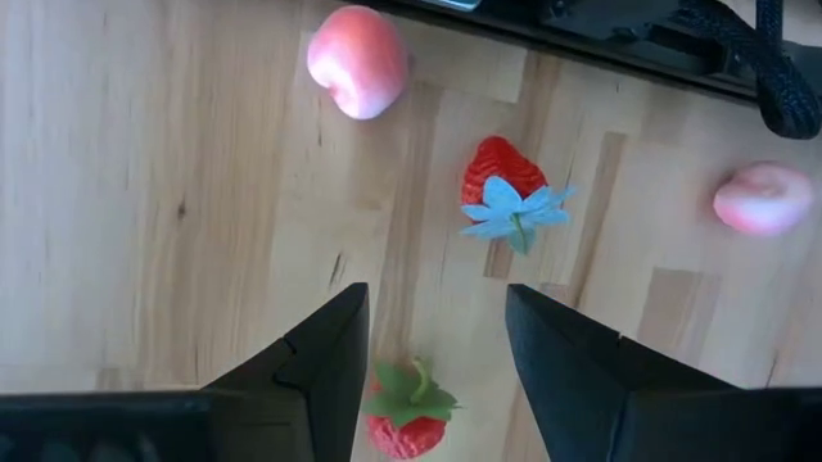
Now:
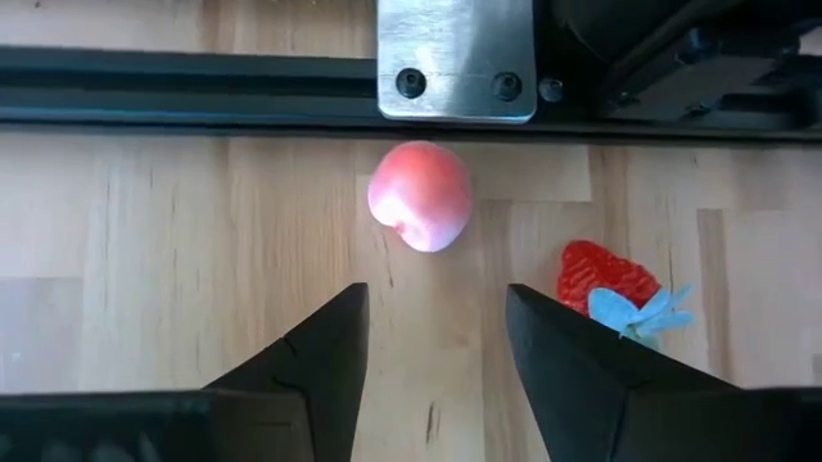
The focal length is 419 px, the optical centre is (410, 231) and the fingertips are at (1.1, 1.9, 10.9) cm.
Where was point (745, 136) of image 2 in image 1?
[661, 71]
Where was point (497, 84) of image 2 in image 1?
out of view
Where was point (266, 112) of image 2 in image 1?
out of view
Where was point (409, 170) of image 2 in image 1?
[350, 35]
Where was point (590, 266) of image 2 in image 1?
[496, 159]
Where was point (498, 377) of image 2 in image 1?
[401, 241]
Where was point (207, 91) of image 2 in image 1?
out of view
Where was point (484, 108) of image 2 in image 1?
out of view
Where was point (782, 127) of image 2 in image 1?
[692, 70]
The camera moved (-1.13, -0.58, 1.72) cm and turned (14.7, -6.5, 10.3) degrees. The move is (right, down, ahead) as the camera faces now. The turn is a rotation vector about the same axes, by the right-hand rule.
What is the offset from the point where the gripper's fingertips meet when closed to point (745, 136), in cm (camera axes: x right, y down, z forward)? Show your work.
Same point in image 1: (661, 71)
Lens distortion: small
Corrected for the turn = (661, 71) rotated by (-14.7, 6.5, -10.3) degrees = (683, 133)
Shift in x = 683 - 745 = -62 px
Pixels from centre = 683 - 410 = 273 px
Depth = (focal length * move right - pixels from centre * move ahead) / shift = (419 * (-1.13) - 273 * 1.72) / (-62) = (-473.47 - 469.56) / (-62) = -943.03 / (-62) = 15.2 cm
Right of the camera ≈ 12.4 cm
Down from the camera ≈ -3.5 cm
From the fingertips = (right, down, depth) - fingertips = (12.4, -3.5, 15.2) - (1.1, 1.9, 10.9) = (11.3, -5.4, 4.3) cm
Between the fingers? no
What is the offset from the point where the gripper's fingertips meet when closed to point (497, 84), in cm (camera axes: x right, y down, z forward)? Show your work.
Same point in image 1: out of view, so can't triangulate
Estimated depth ≈ 13.0 cm
Right of the camera = (x - centre x) * depth / focal length = (497 - 410) * 13.0 / 419 = 2.7 cm
Down from the camera = (y - centre y) * depth / focal length = (84 - 231) * 13.0 / 419 = -4.6 cm
From the fingertips = (right, down, depth) - fingertips = (2.7, -4.6, 13.0) - (1.1, 1.9, 10.9) = (1.6, -6.5, 2.1) cm
Between the fingers? no
